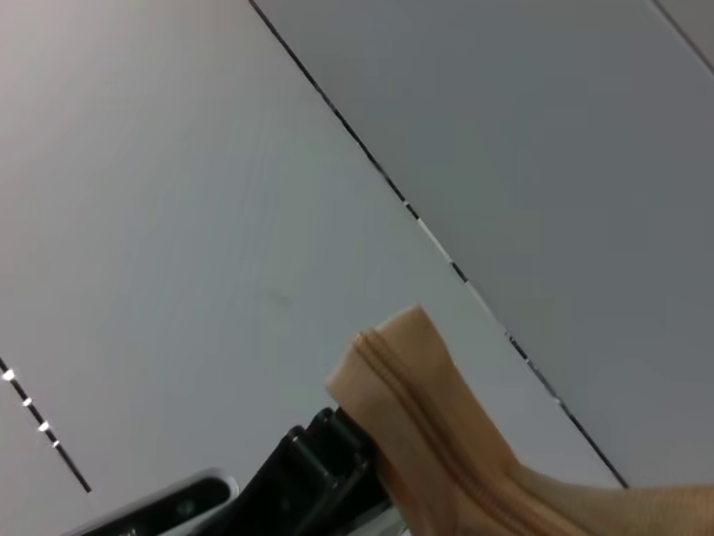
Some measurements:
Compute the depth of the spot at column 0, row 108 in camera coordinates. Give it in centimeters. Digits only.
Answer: 83.0
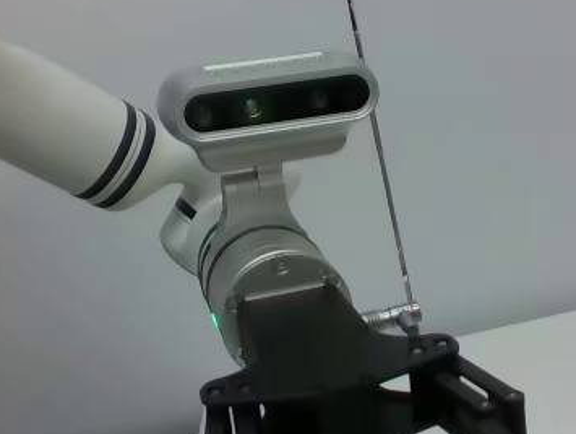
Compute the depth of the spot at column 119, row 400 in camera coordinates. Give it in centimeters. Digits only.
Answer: 84.3
